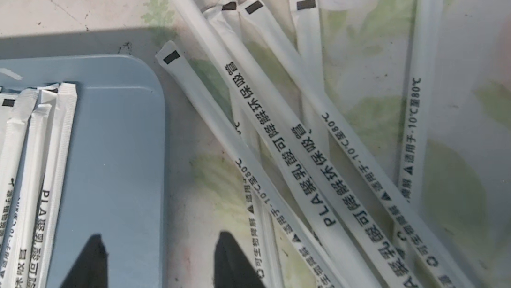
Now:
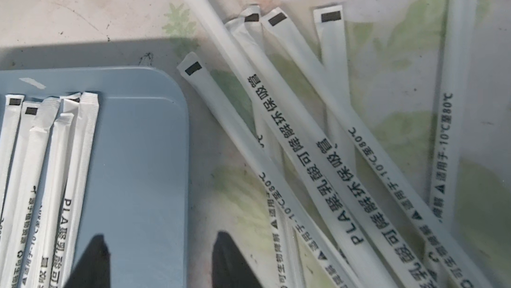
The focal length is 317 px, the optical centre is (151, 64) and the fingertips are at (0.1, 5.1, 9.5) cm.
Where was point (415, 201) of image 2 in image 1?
[385, 183]
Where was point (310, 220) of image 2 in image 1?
[284, 204]
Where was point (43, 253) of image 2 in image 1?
[21, 245]
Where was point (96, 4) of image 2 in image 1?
out of view
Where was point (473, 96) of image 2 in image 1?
[440, 81]
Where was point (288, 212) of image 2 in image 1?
[263, 196]
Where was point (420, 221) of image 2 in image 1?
[389, 202]
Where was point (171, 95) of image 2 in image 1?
[149, 84]
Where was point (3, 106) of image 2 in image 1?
out of view
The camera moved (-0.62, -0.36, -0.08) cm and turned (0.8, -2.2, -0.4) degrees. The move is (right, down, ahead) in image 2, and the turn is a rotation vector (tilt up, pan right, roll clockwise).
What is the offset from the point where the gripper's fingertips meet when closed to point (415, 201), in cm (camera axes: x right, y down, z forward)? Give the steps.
In image 1: (385, 183)
Lens distortion: small, but non-square pixels can throw off triangulation
Depth: about 15.0 cm
Right of the camera: about 12.5 cm
Down from the camera: about 6.0 cm
Offset = (right, down, depth) - fingertips = (12.5, 6.0, 15.0) - (0.1, 5.1, 9.5) = (12.4, 0.9, 5.5) cm
Between the fingers? no
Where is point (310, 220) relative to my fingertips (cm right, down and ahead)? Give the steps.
In image 1: (284, 204)
Lens distortion: small
Without the rotation = (284, 204) rotated by (-0.8, 2.2, 0.4) degrees = (298, 213)
Shift in x = 298 - 310 = -12 px
Pixels from centre = 298 - 151 = 147 px
Depth = (focal length * move right - pixels from centre * move ahead) / shift = (317 * (-0.62) - 147 * (-0.08)) / (-12) = (-196.54 - (-11.76)) / (-12) = -184.78 / (-12) = 15.4 cm
Right of the camera: about 7.7 cm
Down from the camera: about 7.0 cm
Offset = (right, down, depth) - fingertips = (7.7, 7.0, 15.4) - (0.1, 5.1, 9.5) = (7.6, 1.9, 5.9) cm
Between the fingers? no
